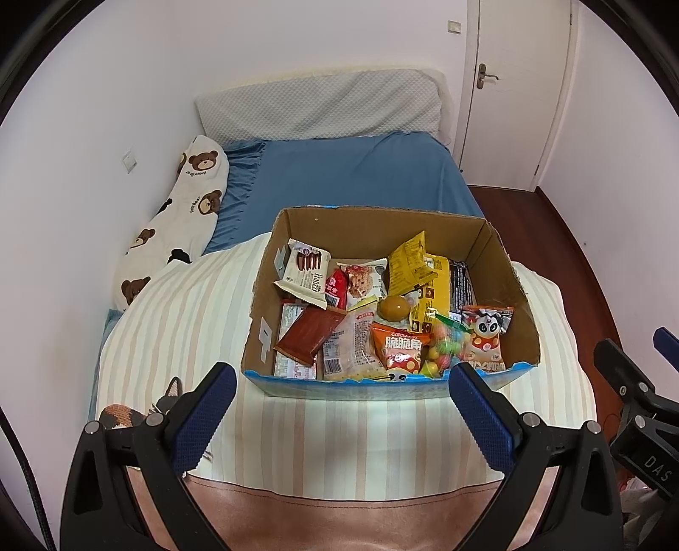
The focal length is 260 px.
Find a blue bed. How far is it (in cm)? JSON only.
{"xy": [360, 178], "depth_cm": 112.0}
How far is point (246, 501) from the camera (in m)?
0.255
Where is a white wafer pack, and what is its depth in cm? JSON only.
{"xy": [306, 277], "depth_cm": 36.5}
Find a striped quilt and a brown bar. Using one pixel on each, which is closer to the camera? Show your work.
Striped quilt: at (323, 437), depth ≈ 29.2 cm
Brown bar: at (309, 334), depth ≈ 33.1 cm
Comparison: 29.2 < 33.1
Answer: striped quilt
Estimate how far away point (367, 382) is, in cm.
22.4
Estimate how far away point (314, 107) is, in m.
1.239
